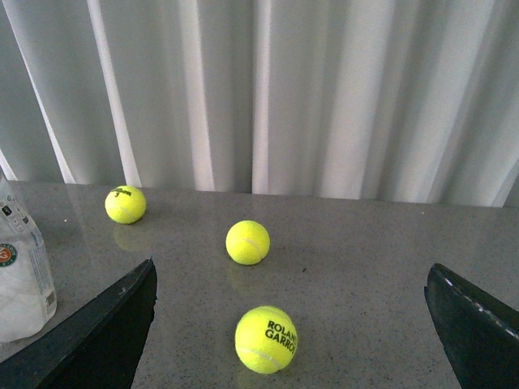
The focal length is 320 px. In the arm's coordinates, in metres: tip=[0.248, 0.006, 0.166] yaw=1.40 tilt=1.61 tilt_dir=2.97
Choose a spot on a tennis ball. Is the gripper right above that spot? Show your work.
Tennis ball: pixel (265, 338)
Going straight down, the gripper lands: below the picture
Offset right in the picture ≈ -0.005 m
Offset up in the picture ≈ 0.141 m
Picture right, in the arm's axes = (cos(yaw), sin(yaw)) = (cos(1.40), sin(1.40)) = (0.170, 0.985)
Picture up, in the arm's axes = (-sin(yaw), cos(yaw)) = (-0.985, 0.170)
Move = offset right × picture right + offset up × picture up = -0.005 × (0.170, 0.985) + 0.141 × (-0.985, 0.170) = (-0.140, 0.019) m
New position = tip + move = (0.248, 0.006) + (-0.140, 0.019) = (0.108, 0.025) m
Length of the move = √((-0.140)² + 0.019²) = 0.141 m
Lined up (within 0.02 m)? 0.141 ≥ 0.02, so no
